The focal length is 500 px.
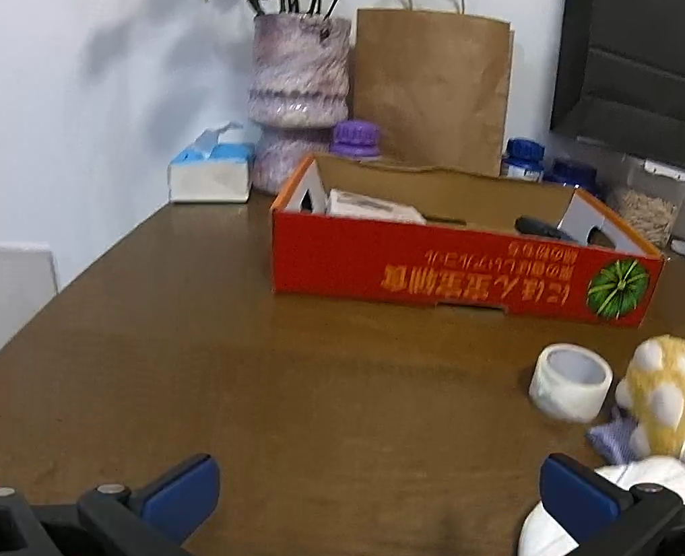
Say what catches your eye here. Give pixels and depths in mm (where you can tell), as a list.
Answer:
- tape roll [568,379]
- red cardboard box [451,275]: 383 mm

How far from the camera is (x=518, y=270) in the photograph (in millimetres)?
376

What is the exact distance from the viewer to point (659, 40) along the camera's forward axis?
50.6 centimetres

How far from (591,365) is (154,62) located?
0.730 meters

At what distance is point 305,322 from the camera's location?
1.204 ft

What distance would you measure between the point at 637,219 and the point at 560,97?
0.204 metres

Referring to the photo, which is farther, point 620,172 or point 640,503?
point 620,172

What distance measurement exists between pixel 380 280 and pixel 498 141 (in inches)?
14.23

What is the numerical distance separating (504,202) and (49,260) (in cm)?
81.2

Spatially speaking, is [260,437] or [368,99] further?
[368,99]

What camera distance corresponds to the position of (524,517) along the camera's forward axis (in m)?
0.211

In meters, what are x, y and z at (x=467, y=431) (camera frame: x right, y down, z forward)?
(0.070, 0.086, 0.268)

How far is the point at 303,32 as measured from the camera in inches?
21.72

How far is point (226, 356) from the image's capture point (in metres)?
0.323

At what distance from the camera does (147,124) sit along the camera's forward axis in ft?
2.447

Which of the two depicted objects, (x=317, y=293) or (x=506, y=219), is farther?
(x=506, y=219)

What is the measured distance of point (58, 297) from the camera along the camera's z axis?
1.256ft

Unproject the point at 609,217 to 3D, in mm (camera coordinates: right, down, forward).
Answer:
(278, -70, 473)
